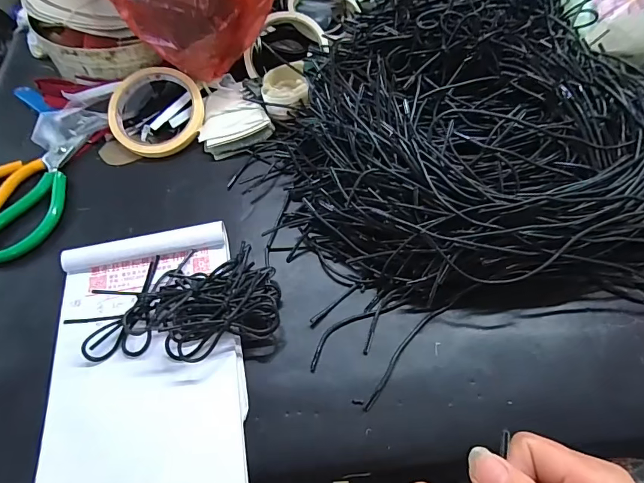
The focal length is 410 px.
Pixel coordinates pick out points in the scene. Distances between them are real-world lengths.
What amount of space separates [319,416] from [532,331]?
0.169 metres

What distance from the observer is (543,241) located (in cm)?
29.9

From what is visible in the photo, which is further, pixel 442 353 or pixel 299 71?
pixel 299 71

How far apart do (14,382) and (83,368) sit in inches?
2.72

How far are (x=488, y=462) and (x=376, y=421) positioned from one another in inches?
3.77

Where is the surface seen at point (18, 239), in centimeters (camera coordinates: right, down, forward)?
(-27.1, -0.2, 36.7)

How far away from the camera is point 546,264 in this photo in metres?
0.291

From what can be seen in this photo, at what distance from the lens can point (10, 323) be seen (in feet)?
1.103

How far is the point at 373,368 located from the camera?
29.7cm

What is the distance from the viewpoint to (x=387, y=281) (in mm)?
330

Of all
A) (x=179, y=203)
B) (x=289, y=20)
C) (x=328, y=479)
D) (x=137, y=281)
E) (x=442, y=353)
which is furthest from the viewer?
(x=289, y=20)

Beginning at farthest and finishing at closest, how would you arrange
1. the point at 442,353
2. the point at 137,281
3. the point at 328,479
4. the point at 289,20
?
the point at 289,20
the point at 137,281
the point at 442,353
the point at 328,479

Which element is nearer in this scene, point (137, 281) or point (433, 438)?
point (433, 438)

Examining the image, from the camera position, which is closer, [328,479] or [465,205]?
[328,479]

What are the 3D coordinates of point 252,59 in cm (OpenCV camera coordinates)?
(-7.5, -19.6, 44.3)

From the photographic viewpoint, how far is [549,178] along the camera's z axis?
33.7cm

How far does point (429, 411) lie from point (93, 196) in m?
0.350

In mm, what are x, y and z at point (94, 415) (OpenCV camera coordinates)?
(-155, 119, 280)

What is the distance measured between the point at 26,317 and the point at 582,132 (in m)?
0.474

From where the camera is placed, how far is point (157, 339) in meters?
0.307

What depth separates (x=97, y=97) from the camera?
0.430 m

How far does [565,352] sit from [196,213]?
320 millimetres

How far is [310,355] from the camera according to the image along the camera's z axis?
1.002ft
